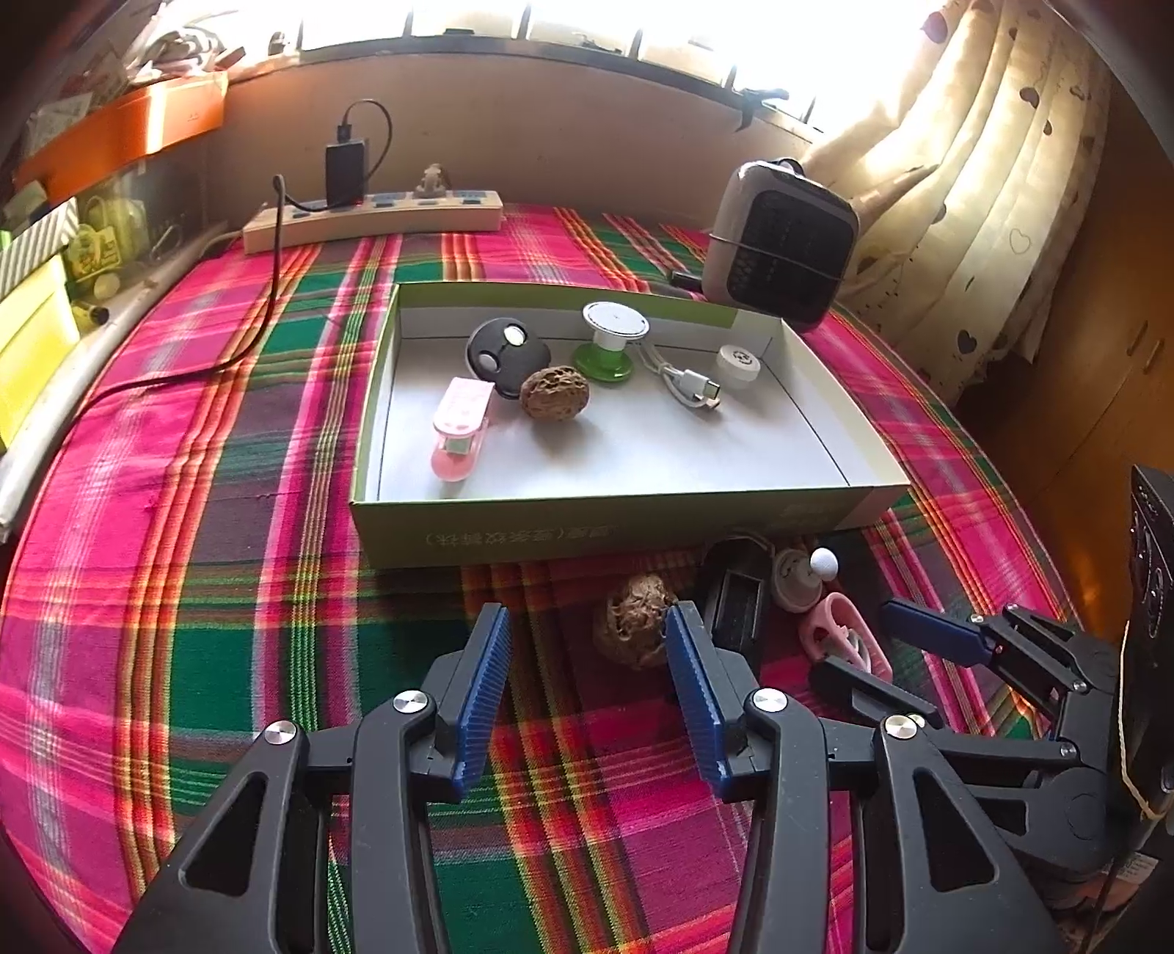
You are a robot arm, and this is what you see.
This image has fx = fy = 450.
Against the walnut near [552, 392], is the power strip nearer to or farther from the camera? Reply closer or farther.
farther
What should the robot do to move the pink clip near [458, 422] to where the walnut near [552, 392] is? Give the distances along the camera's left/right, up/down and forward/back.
31 millimeters to the right, 17 millimeters up and 27 millimeters forward
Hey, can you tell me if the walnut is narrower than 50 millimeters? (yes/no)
yes
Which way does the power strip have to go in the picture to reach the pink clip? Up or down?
down
